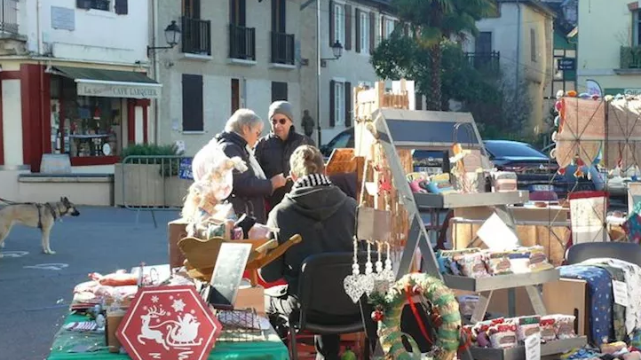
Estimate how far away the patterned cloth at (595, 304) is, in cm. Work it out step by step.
Edge pixels: (579, 263), (613, 340)
Physical size: about 29.9 cm
Size in the image = sqrt((613 - 579)^2 + (340 - 263)^2) = 84 px
Focal length: about 1220 px
Depth = focal length * physical size / size in the image = 1220 * 29.9 / 84 = 434.3 cm
